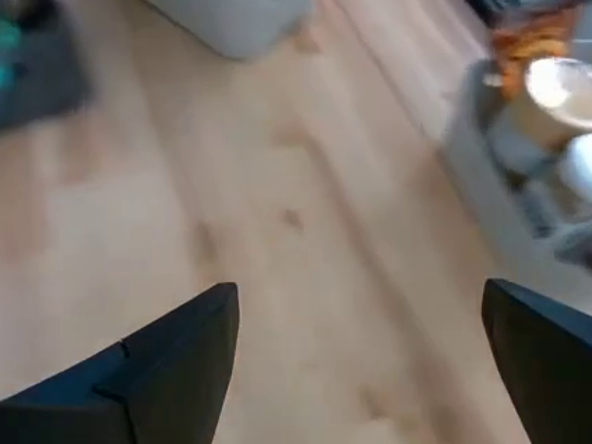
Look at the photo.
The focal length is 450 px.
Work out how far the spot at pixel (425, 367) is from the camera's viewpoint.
30.0 centimeters
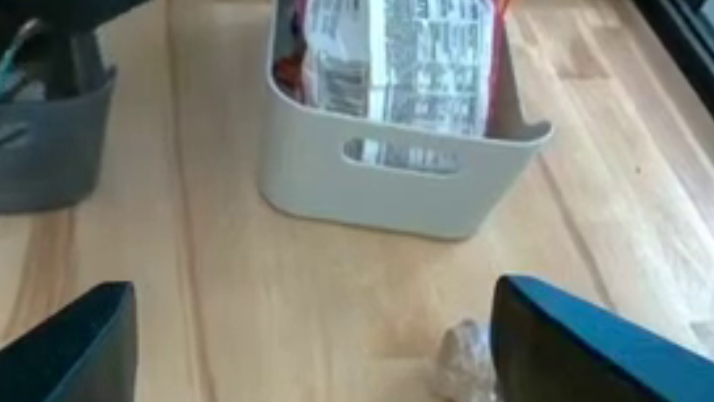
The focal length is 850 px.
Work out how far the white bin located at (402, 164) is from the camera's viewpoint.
41.0 centimeters
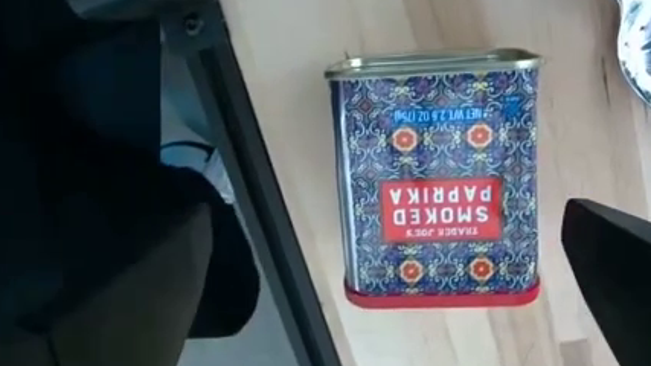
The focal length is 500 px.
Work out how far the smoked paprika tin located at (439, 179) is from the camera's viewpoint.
15.1 centimeters
